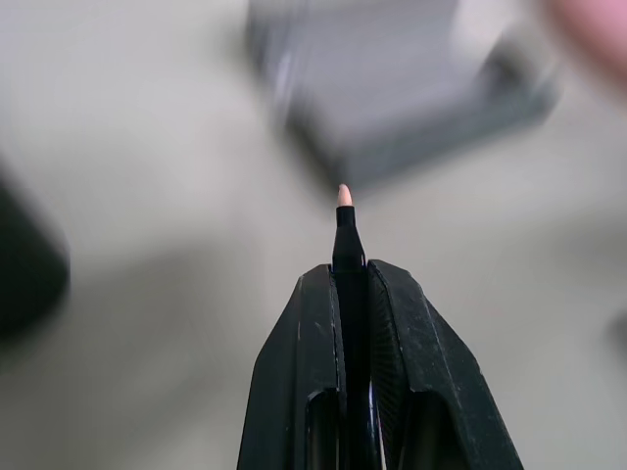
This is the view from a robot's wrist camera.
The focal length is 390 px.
Question: Please report the distance between the lens and the surface at (323, 327). Report lengths in cm. Round it. Leave out the unit.
Answer: 7

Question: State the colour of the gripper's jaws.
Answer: The gripper's jaws are black.

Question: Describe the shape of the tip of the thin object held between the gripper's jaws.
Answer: It narrows to a small, rounded point.

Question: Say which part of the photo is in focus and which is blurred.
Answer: The gripper and the thing it holds are fairly sharp, while the background is very blurred.

Question: Under 7 cm from the camera, the spot at (347, 285)? True or false?
Answer: False.

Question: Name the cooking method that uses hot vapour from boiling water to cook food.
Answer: Steaming

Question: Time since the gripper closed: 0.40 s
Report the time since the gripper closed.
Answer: 0.40 s

